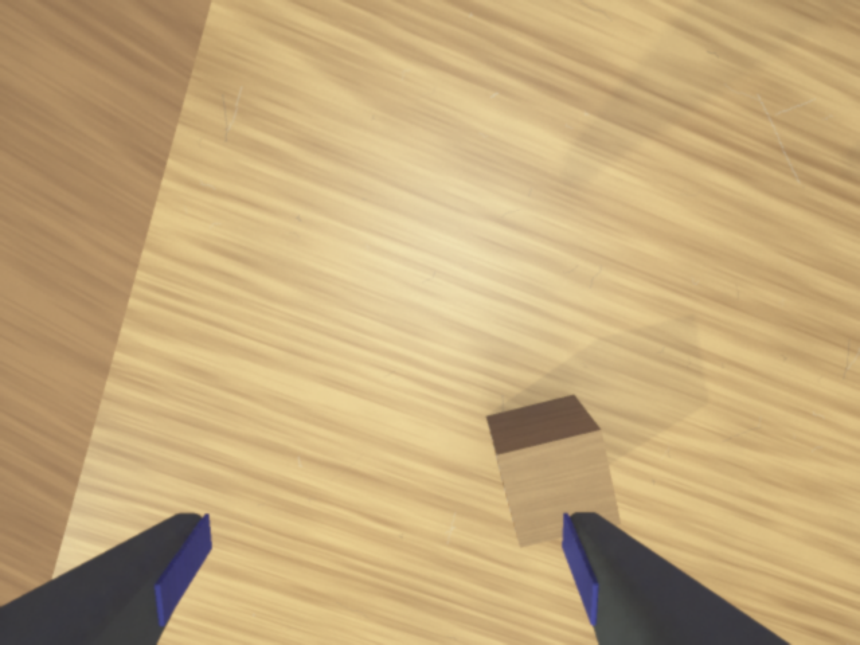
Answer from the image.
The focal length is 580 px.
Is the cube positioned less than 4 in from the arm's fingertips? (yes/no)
Yes.

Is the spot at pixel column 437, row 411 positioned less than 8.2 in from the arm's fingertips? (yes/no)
Yes.

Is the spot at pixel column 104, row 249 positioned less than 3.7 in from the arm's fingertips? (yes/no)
No.

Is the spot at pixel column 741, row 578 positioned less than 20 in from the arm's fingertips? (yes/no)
Yes.

